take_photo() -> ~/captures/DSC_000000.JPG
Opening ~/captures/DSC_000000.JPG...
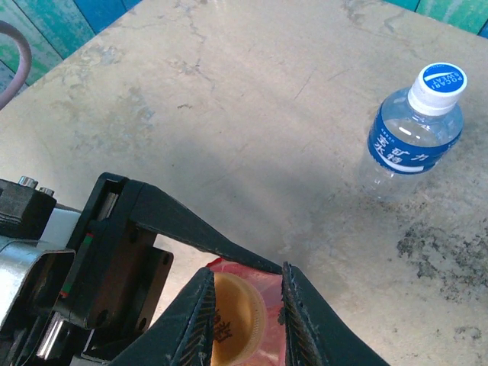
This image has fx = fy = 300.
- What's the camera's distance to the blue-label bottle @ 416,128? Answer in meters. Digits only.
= 0.223
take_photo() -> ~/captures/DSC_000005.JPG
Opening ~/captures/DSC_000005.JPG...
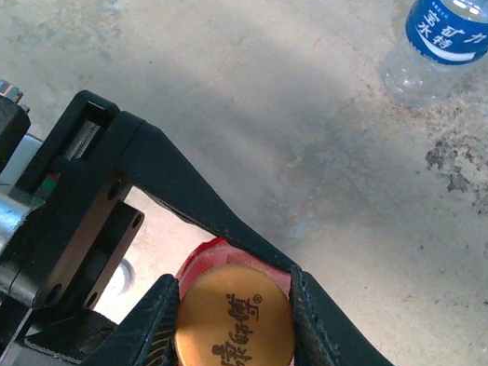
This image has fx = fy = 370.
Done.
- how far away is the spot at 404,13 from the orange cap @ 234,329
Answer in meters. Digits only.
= 0.384
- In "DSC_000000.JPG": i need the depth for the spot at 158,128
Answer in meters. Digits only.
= 0.419
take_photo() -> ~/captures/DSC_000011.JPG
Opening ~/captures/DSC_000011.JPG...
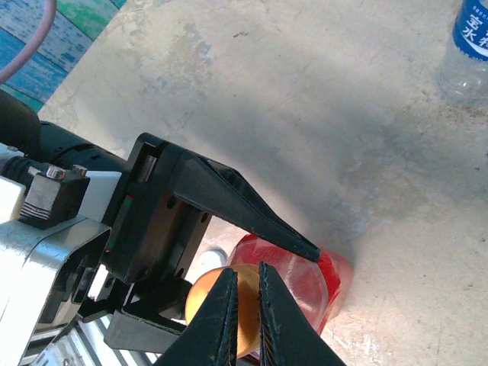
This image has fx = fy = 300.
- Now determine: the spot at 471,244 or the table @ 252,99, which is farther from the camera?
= table @ 252,99
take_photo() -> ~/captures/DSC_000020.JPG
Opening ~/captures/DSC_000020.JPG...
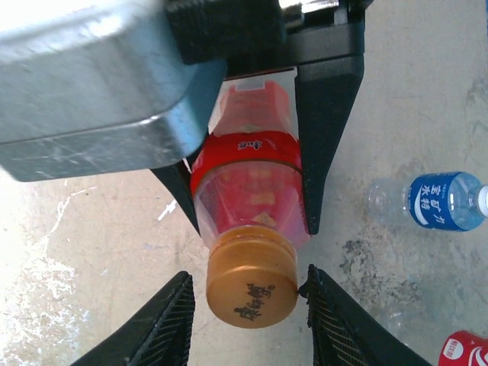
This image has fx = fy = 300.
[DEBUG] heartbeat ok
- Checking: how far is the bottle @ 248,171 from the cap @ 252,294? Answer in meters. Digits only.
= 0.050
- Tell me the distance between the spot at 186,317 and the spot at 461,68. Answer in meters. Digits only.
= 0.607
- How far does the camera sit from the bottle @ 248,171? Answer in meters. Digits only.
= 0.123
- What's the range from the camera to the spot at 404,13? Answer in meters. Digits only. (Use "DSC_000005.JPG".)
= 0.367
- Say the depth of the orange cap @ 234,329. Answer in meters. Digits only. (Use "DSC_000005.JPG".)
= 0.089
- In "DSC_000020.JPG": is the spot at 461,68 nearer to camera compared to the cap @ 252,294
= No.
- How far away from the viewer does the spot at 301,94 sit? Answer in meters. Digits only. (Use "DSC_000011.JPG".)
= 0.358
